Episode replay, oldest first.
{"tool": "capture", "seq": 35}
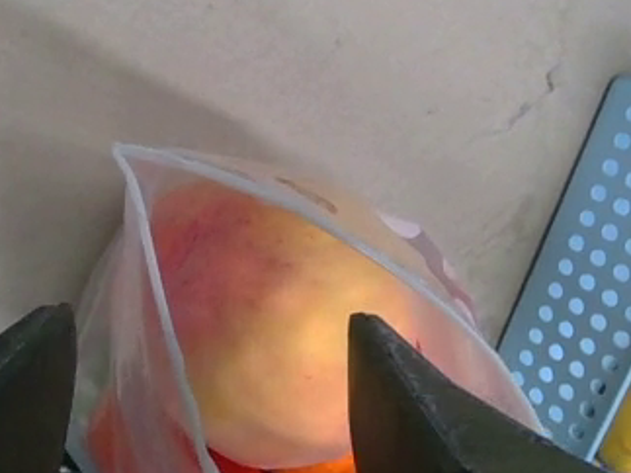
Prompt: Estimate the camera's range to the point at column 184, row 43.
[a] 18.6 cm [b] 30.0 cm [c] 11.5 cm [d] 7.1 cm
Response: [b]

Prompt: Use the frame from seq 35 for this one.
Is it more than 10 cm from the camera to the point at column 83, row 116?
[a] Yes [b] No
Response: [a]

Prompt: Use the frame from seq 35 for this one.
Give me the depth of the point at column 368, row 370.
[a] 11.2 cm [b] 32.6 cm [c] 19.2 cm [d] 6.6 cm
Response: [a]

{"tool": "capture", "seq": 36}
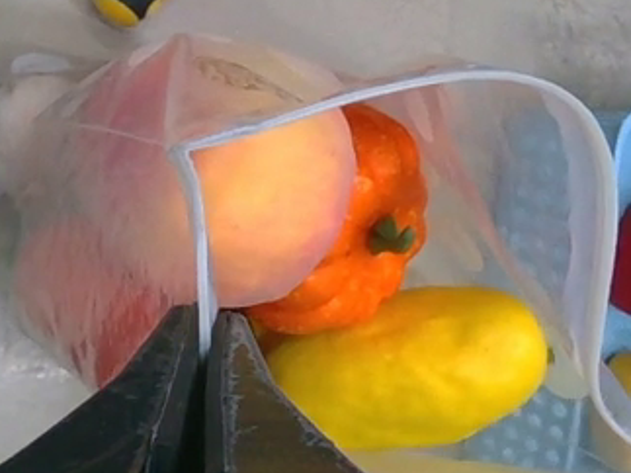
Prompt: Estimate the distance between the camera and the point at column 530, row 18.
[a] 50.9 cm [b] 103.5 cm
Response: [a]

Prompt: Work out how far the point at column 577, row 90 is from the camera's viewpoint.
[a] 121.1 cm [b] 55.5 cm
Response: [b]

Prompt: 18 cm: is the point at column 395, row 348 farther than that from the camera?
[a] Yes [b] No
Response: [a]

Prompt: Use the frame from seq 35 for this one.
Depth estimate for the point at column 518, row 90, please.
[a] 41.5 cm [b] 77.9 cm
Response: [a]

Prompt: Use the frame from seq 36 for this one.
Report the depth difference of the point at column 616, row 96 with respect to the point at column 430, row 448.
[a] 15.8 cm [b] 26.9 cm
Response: [b]

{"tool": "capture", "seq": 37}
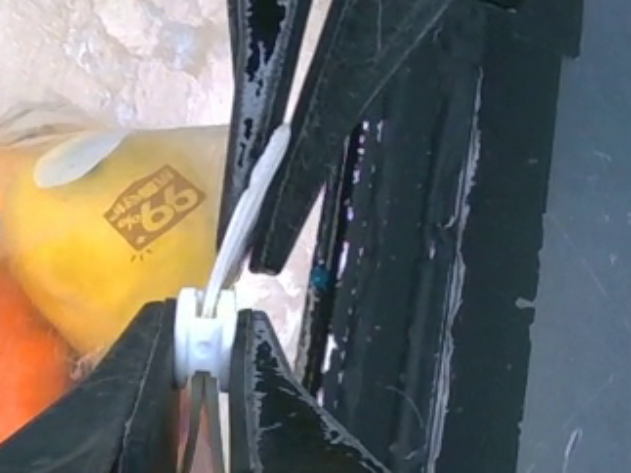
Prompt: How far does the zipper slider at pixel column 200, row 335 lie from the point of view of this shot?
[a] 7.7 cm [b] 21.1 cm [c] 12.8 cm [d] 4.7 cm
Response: [c]

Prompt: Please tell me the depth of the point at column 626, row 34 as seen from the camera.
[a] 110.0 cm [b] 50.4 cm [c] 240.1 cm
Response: [b]

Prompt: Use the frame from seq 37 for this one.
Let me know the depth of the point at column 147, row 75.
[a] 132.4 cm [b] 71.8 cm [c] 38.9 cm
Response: [c]

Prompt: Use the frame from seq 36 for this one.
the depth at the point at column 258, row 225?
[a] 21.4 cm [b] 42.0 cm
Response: [a]

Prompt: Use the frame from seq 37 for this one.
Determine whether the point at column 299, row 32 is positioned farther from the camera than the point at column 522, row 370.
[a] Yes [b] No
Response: [b]

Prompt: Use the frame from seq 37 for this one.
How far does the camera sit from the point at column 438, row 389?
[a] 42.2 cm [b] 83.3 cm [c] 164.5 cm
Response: [a]

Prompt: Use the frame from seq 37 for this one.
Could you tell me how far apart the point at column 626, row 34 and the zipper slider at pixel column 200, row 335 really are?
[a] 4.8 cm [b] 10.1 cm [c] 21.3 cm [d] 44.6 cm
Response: [d]

